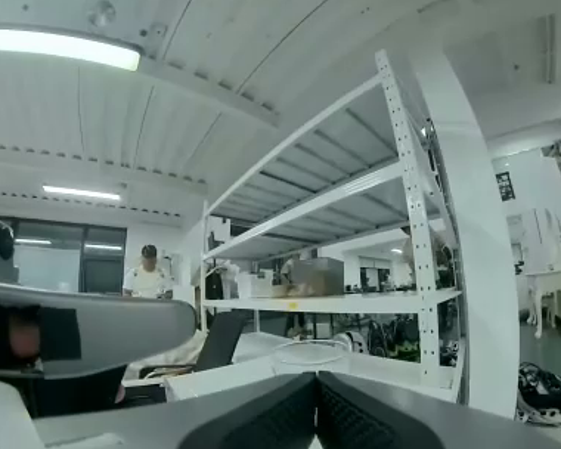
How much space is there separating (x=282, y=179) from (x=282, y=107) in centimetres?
106.7

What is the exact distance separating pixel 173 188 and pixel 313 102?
8.008ft

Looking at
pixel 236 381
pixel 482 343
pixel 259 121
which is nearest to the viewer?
pixel 236 381

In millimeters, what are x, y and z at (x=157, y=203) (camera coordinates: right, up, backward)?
(-2429, 466, -4304)

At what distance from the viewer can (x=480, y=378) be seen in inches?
21.11

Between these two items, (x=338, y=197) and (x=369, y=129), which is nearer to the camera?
(x=338, y=197)

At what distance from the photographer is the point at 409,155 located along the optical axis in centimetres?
60.0

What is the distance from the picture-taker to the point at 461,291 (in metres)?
0.74

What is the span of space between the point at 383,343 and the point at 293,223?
1.44 m

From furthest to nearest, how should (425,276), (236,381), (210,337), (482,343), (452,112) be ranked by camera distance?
(210,337) > (452,112) > (482,343) > (425,276) > (236,381)

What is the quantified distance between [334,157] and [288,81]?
109.2 centimetres

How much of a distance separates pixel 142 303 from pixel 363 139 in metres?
1.25

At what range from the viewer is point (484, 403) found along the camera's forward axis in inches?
19.05

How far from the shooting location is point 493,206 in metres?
0.67

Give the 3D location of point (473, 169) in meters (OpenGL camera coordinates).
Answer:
(0.822, 0.281, -0.757)

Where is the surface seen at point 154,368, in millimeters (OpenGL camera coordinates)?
(-742, -761, -1037)

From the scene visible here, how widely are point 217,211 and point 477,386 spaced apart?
87.24 inches

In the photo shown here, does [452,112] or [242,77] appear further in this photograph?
[242,77]

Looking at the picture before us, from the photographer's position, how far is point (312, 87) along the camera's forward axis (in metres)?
1.90

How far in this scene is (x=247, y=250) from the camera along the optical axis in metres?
1.76

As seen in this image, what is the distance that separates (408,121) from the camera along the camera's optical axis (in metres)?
0.65

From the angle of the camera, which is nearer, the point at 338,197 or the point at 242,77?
the point at 338,197

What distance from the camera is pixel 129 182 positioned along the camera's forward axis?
3.05m
